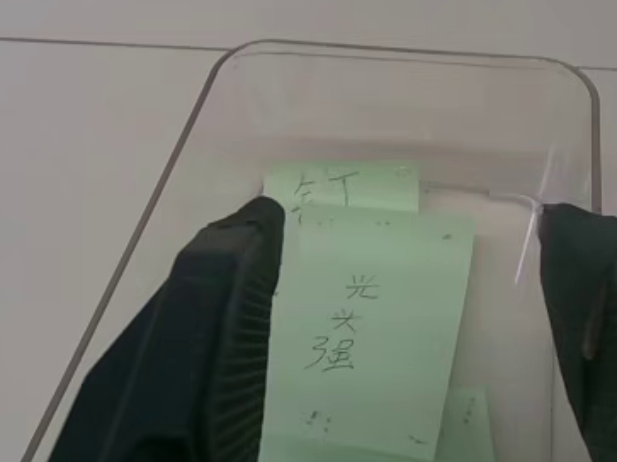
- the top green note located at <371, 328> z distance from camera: 7.3 in
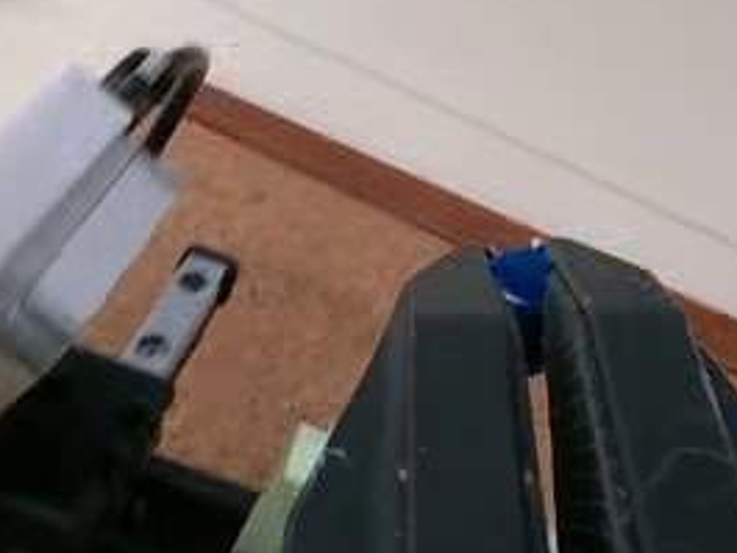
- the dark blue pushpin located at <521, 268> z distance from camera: 3.7 in
